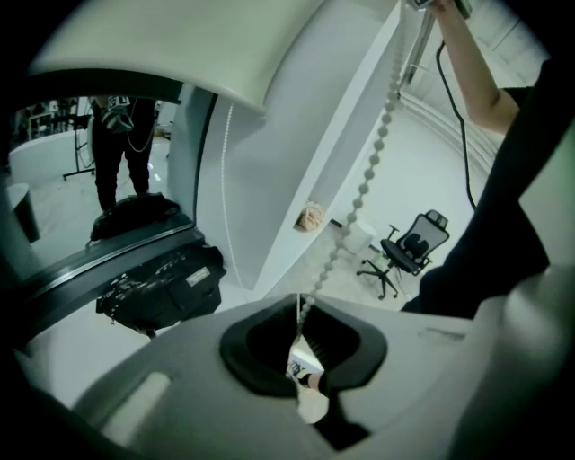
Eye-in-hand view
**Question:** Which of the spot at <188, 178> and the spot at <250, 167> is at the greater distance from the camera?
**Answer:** spot at <188, 178>

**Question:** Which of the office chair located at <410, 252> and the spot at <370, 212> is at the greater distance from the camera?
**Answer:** spot at <370, 212>

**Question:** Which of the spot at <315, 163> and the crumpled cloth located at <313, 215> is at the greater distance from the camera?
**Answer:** crumpled cloth located at <313, 215>

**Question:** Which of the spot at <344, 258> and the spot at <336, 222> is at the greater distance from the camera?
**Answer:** spot at <336, 222>

